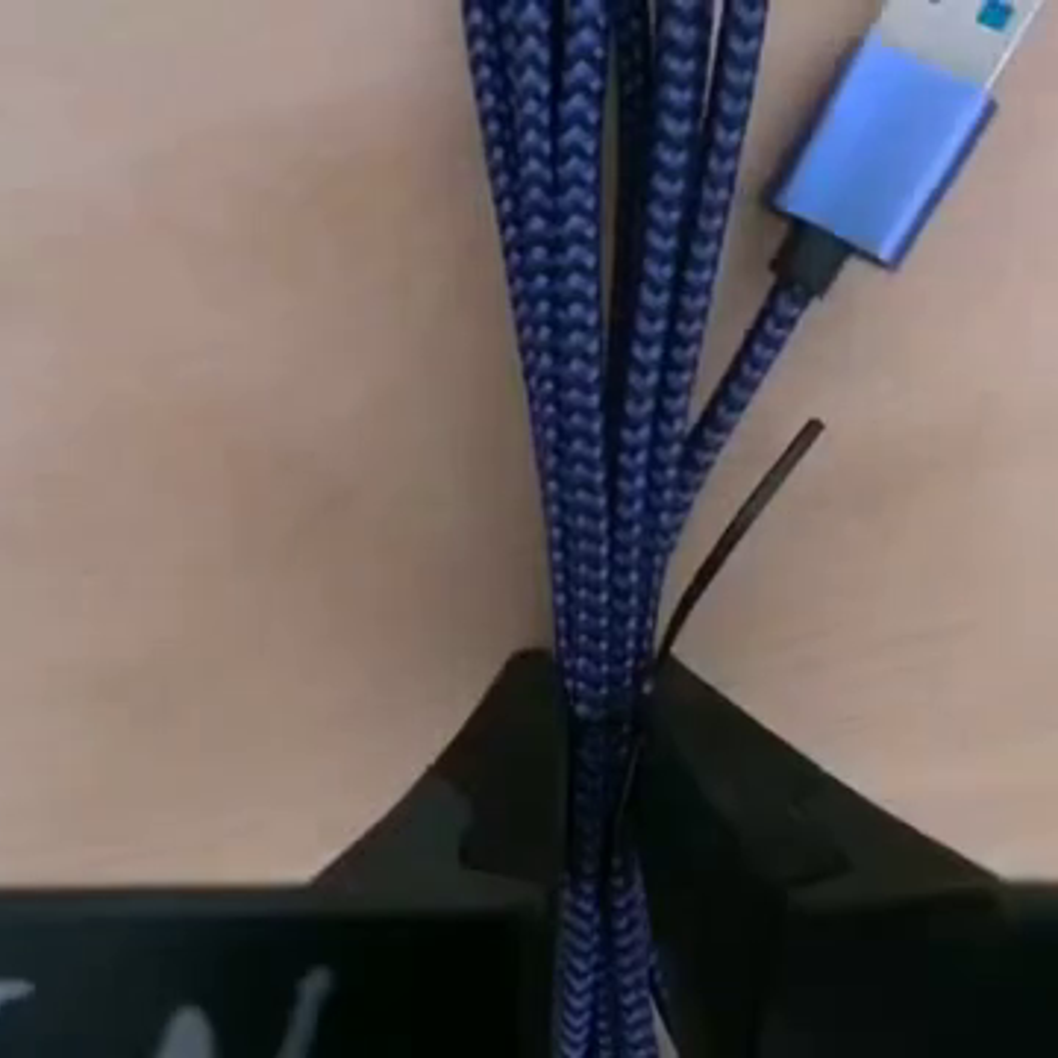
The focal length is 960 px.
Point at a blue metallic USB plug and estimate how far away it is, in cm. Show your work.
Pixel: (903, 130)
Endpoints: (844, 68), (973, 144)
Size in the image = √((973 − 844)² + (144 − 68)²) = 150 px
True size ≈ 1.5 cm
Distance = focal length × true size / size in the image = 960 × 1.5 / 150 = 9.6 cm
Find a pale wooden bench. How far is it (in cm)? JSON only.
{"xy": [4, 442], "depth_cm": 10.5}
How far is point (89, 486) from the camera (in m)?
0.106
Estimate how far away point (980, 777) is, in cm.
12.3
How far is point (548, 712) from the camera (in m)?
0.088
